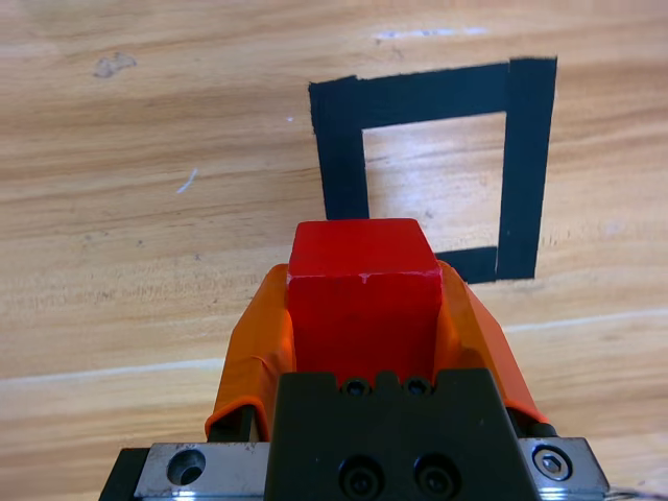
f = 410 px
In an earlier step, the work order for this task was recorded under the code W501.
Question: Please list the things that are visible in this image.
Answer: The image shows a red cube, a gripper with orange fingers, a square outline of black tape, and a wooden surface.

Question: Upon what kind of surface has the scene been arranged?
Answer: A light wooden surface

Question: So how far is the red cube near <364, 280> from the black tape square near <529, 157>?
Answer: 12.2cm

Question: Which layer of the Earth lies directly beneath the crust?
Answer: The mantle

Question: Camera-to-black tape square near <529, 157> range?
Answer: 18.3cm

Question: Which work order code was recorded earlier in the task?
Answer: W501

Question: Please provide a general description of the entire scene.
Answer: A gripper with orange fingers and a black central body is holding a red cube. Beyond the cube, strips of black tape form a square outline on a light wooden surface. The surface bears a few pale marks and scuffs.

